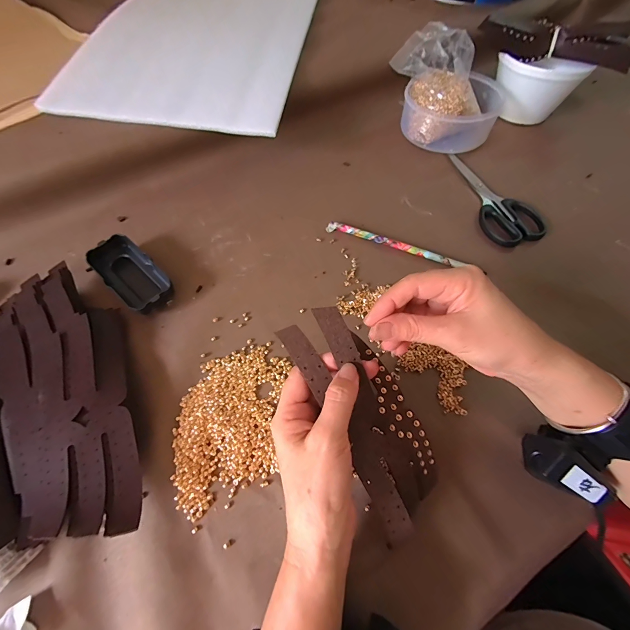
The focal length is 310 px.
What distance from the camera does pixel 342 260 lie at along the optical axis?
1.283ft

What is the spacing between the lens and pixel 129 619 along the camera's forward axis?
230mm

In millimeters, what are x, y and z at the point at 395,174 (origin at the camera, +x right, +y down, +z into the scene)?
(120, -210, 467)

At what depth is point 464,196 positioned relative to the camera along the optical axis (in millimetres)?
449

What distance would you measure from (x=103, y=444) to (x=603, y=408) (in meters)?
0.384

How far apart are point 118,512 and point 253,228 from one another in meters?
0.324

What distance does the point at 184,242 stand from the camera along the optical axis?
1.317 ft

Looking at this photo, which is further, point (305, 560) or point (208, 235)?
point (208, 235)

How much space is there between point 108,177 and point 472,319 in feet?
1.506

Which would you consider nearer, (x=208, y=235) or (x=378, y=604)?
(x=378, y=604)

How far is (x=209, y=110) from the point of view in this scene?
0.416 metres

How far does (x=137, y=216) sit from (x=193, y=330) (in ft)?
0.660

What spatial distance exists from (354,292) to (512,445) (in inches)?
8.40

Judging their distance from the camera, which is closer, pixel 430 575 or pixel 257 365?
pixel 430 575

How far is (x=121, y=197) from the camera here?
1.362 feet

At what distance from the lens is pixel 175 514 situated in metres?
0.259

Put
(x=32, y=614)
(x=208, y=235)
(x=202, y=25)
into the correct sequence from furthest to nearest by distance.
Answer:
(x=202, y=25)
(x=208, y=235)
(x=32, y=614)

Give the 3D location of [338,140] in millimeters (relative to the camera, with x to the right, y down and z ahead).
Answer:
(37, -270, 486)

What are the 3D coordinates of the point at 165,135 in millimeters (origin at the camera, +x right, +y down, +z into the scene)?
(-196, -236, 410)

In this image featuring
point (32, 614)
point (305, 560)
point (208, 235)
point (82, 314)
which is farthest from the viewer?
point (208, 235)

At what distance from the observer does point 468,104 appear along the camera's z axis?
0.478m

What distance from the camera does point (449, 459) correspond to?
0.923 ft

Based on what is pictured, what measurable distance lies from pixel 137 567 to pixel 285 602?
0.459ft
